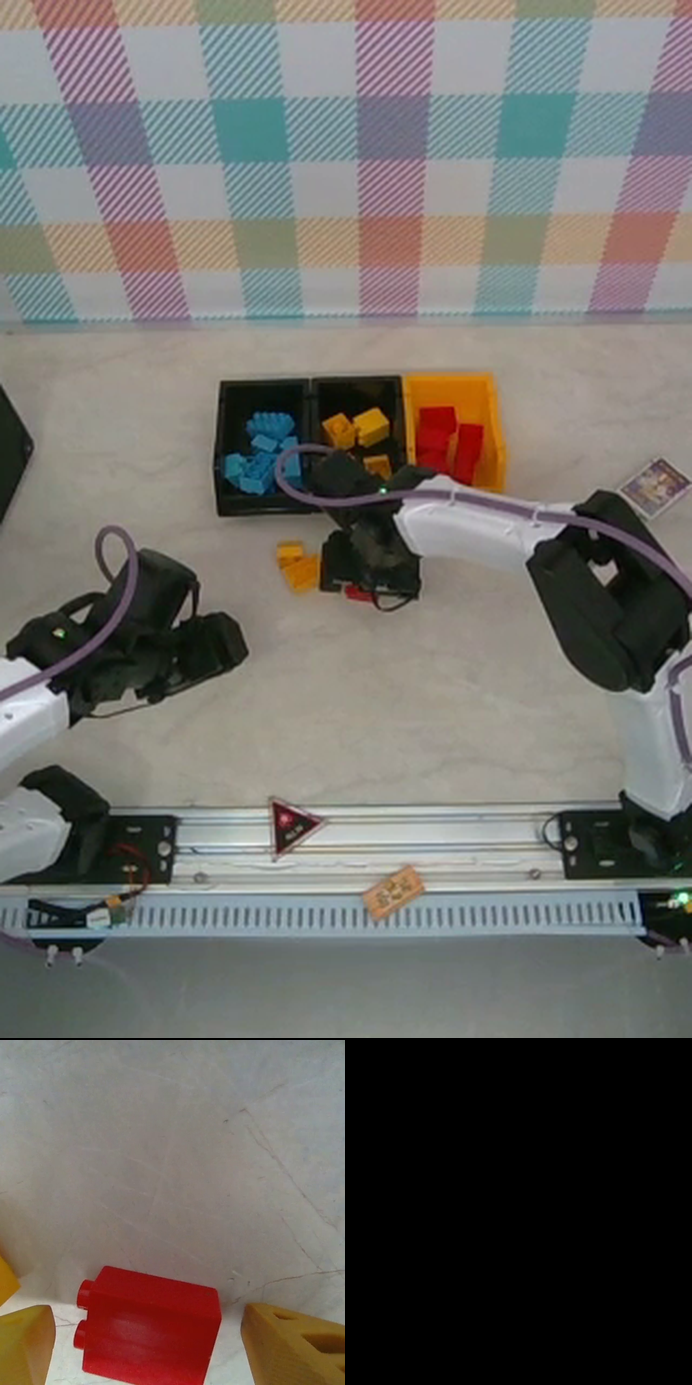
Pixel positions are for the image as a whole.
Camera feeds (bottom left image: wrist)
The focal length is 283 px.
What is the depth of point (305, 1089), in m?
0.072
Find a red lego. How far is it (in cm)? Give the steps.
Location: (148, 1328)
Edges: (86, 1318), (214, 1344)
Apparent size = √((214 − 86)² + (1344 − 1318)²) = 131 px
Actual size ≈ 3.8 cm
Depth = focal length × actual size / apparent size = 283 × 3.8 / 131 = 8.2 cm
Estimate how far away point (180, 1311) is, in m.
0.079
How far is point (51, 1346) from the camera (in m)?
0.091
